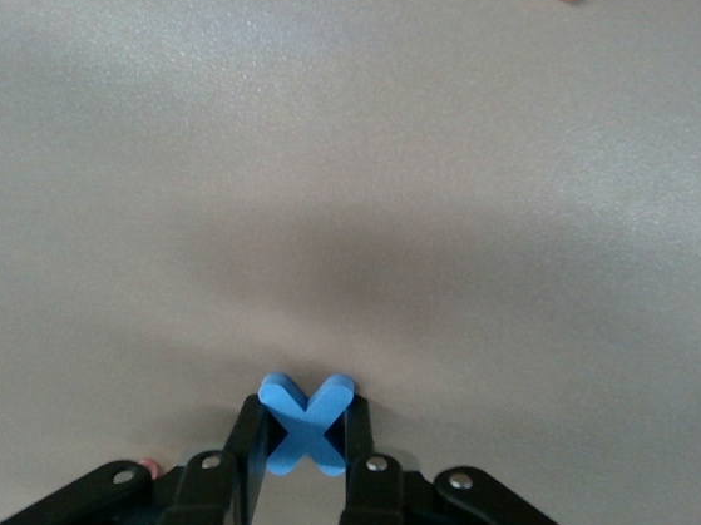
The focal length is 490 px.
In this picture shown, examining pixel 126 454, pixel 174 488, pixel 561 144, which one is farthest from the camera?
pixel 126 454

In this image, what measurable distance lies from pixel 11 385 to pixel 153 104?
10.2 centimetres

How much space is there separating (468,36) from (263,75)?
5.7 centimetres

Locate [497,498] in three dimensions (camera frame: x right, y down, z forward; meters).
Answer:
(0.032, 0.051, 0.106)

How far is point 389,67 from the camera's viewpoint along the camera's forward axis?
134 millimetres

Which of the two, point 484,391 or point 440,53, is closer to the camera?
point 440,53

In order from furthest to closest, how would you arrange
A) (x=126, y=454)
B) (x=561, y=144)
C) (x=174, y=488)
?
(x=126, y=454), (x=561, y=144), (x=174, y=488)

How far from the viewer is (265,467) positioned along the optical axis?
0.504 feet

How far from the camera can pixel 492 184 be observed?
142 millimetres

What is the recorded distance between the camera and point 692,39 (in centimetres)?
13.4

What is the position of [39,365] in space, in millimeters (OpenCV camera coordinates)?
(-100, 33, 152)

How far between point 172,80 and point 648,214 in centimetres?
14.3

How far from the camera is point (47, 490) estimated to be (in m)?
0.162

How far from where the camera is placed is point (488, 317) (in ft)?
0.493

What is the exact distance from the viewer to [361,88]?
0.135 metres

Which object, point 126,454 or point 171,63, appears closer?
point 171,63

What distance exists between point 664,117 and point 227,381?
0.495 ft

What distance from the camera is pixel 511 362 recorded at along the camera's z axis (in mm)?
154

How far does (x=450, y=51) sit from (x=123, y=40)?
3.57 inches

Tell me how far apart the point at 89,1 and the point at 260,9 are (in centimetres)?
4.7

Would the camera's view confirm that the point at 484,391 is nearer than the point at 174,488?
No

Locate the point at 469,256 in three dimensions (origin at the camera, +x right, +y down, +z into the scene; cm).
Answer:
(3.5, -0.2, 14.6)

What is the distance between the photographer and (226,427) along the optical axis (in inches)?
6.21
